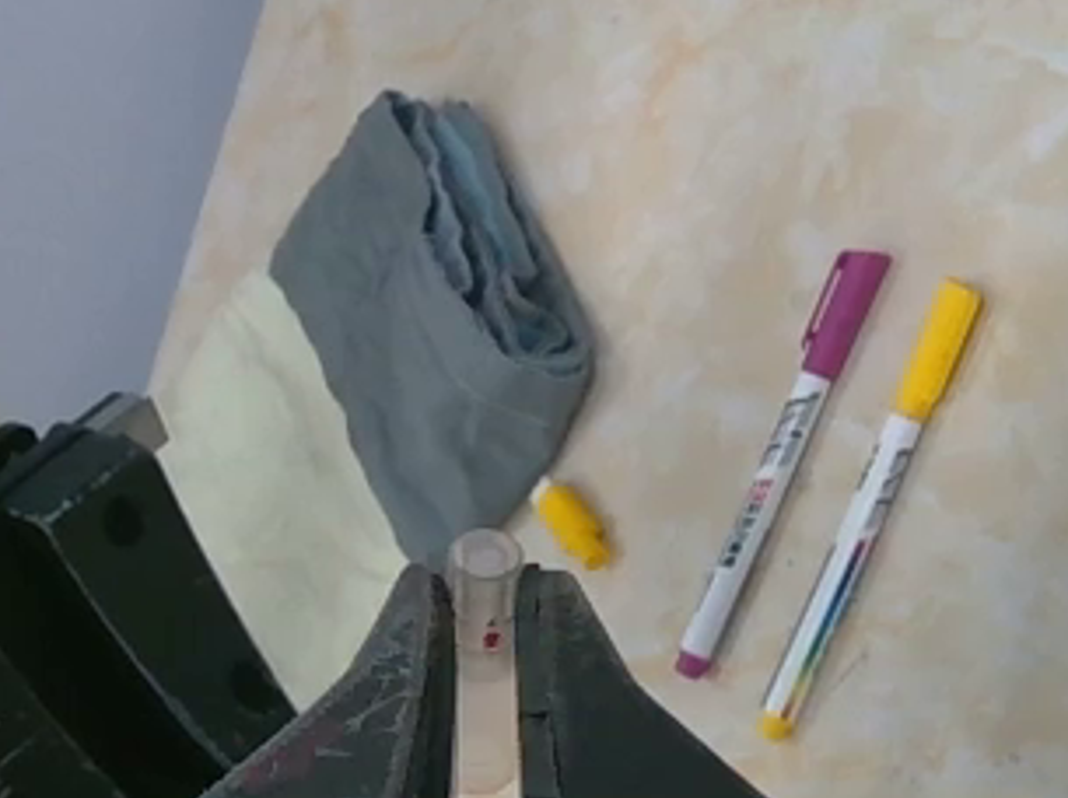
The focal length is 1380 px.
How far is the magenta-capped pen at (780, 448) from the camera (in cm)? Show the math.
Actual span ≈ 13.9 cm
Edges: (680, 673), (867, 254)
Span in pixels = √((867 - 680)² + (673 - 254)²) = 459 px
Distance = focal length · actual span / span in pixels = 1380 · 13.9 / 459 = 41.8 cm
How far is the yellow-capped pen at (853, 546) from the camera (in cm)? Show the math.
Actual span ≈ 13.8 cm
Edges: (772, 738), (965, 287)
Span in pixels = √((965 - 772)² + (738 - 287)²) = 491 px
Distance = focal length · actual span / span in pixels = 1380 · 13.8 / 491 = 38.8 cm
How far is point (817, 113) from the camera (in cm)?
45.5
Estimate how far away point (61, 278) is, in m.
0.814
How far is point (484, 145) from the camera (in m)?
0.577
